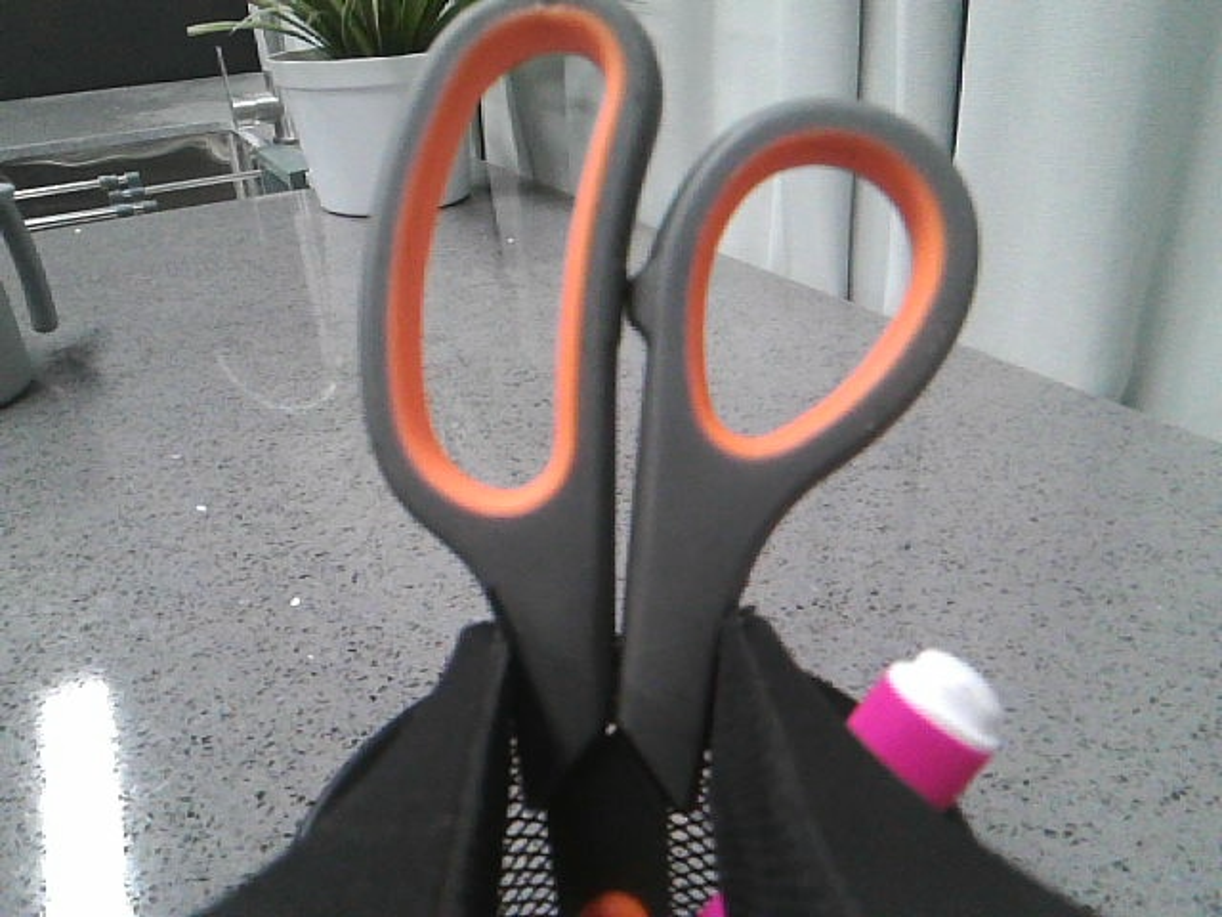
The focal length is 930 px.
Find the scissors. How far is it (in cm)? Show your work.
Location: (715, 486)
Edges: (361, 311), (803, 492)
Span in the image = √((803 - 361)² + (492 - 311)²) = 478 px
Real span ≈ 6.0 cm
Depth = focal length × real span / span in the image = 930 × 6.0 / 478 = 11.7 cm
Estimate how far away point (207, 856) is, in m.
0.233
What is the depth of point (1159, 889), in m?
0.215
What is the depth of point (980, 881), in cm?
6.3
